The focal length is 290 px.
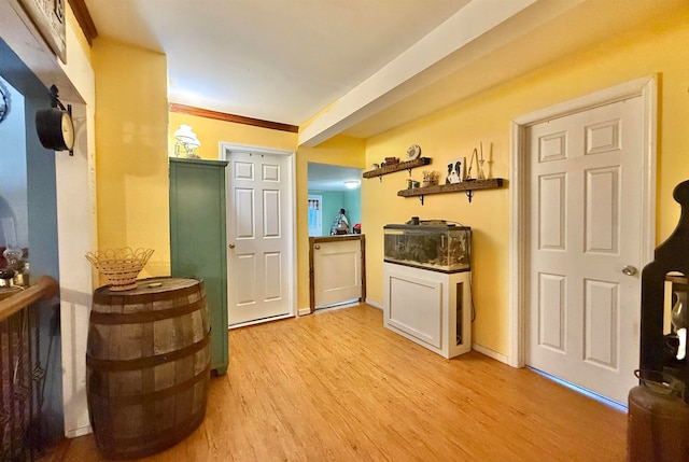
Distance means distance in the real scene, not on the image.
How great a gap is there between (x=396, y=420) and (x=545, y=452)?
28.5 inches

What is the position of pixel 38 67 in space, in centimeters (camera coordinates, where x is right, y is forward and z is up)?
(-126, 120, 67)

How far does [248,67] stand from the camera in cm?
211

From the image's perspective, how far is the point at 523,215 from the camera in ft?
7.31

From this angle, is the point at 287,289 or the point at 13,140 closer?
the point at 13,140

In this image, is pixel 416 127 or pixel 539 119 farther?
pixel 416 127

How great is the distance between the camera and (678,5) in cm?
143

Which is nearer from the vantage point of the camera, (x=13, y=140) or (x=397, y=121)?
(x=13, y=140)

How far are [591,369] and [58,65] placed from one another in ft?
10.8

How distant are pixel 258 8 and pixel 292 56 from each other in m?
0.46

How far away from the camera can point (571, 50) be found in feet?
5.95

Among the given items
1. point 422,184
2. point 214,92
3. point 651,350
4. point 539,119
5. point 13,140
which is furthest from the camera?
point 422,184

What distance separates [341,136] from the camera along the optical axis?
3.73 meters

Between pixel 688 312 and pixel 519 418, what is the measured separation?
0.98 metres

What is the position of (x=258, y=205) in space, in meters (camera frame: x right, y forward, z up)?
(-0.96, 3.25, 0.29)

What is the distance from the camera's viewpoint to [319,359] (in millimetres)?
2395

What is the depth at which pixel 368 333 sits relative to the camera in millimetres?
2943

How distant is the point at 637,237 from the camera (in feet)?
5.51

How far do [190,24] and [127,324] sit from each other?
1.63m

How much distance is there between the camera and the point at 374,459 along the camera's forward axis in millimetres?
1384

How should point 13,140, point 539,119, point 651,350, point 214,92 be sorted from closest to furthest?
point 651,350 → point 13,140 → point 539,119 → point 214,92

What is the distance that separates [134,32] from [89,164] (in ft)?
2.69

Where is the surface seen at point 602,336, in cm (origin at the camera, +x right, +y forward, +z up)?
(166, 186, -68)
